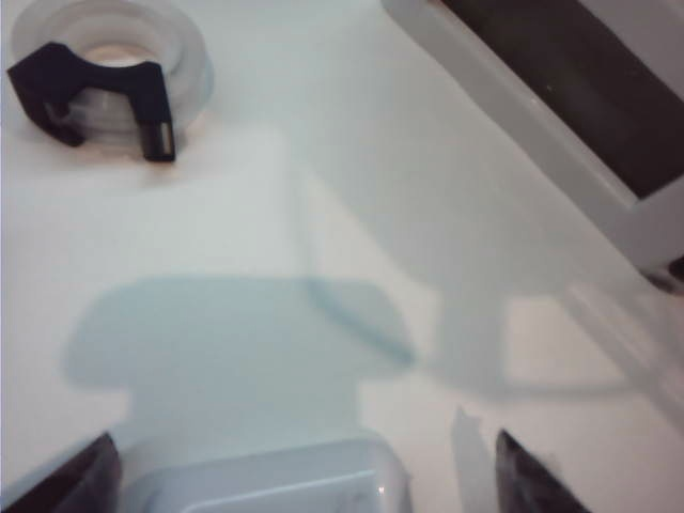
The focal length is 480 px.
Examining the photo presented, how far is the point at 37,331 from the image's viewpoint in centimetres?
11.1

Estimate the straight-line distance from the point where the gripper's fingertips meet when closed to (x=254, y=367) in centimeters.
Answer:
3.2

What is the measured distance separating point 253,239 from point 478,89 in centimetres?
10.3

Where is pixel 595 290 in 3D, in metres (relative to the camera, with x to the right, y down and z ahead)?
(0.081, 0.011, 0.162)

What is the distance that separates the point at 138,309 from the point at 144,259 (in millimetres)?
13

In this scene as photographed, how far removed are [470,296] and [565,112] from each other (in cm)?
7.2

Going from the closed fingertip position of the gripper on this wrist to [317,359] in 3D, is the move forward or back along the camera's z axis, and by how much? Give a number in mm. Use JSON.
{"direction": "forward", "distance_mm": 32}

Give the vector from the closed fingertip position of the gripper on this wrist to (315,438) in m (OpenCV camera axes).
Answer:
(0.001, 0.006, 0.024)

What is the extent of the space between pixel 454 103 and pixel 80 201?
127 millimetres

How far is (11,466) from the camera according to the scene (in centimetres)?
10.0

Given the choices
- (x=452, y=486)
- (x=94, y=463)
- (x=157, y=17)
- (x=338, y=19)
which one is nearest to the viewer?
(x=94, y=463)

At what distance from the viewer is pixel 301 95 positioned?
0.159m

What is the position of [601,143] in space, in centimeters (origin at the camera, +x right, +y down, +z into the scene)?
(8.2, -3.7, 15.9)

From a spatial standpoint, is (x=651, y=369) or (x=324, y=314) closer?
(x=324, y=314)

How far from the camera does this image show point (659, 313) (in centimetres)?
16.6

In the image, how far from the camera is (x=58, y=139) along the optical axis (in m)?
0.128

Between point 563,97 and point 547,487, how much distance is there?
0.421ft

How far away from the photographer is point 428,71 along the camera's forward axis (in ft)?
0.593

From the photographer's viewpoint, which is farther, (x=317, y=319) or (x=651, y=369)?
(x=651, y=369)

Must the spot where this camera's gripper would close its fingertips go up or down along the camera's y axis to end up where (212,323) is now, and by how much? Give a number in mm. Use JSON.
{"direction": "up", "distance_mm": 21}

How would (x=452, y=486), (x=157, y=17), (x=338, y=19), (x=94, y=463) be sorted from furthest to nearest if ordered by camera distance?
(x=338, y=19) > (x=157, y=17) > (x=452, y=486) > (x=94, y=463)

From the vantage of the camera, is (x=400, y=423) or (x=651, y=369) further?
(x=651, y=369)

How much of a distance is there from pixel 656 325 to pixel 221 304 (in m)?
0.142

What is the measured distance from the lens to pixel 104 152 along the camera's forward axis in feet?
0.434

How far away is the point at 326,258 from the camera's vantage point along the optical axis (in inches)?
5.46

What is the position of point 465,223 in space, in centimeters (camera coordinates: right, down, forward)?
(3.7, -1.1, 15.8)

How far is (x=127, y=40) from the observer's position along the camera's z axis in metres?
0.140
